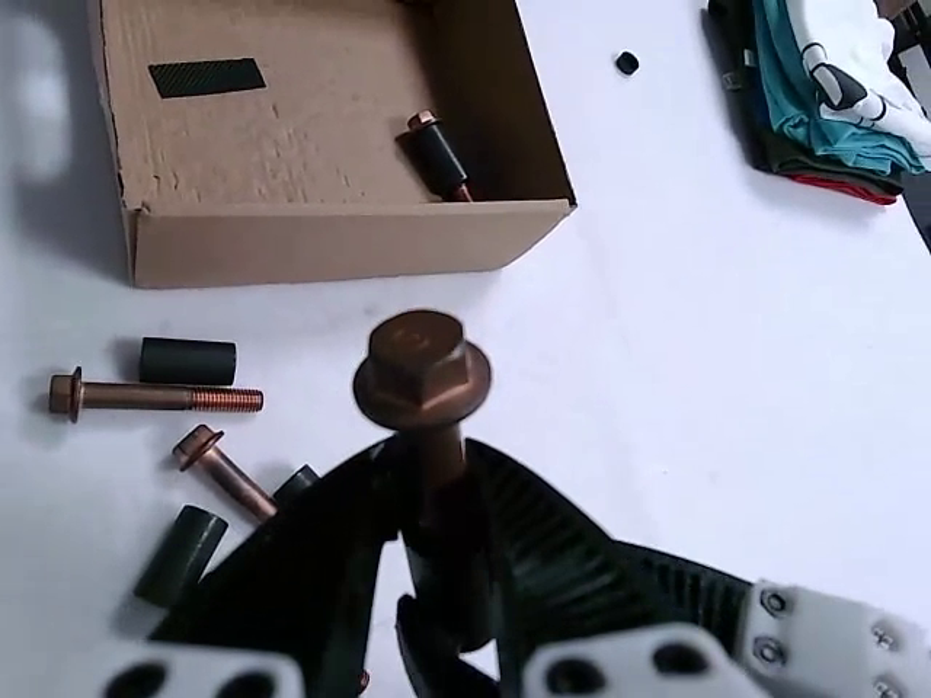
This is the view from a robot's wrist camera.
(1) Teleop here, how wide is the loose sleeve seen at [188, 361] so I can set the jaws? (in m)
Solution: 0.017 m
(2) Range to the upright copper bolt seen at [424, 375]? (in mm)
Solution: 106 mm
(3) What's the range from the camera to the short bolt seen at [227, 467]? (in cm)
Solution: 25.2 cm
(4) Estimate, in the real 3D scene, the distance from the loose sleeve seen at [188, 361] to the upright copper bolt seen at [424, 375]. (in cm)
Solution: 17.9 cm
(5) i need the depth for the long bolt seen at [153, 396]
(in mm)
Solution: 248 mm
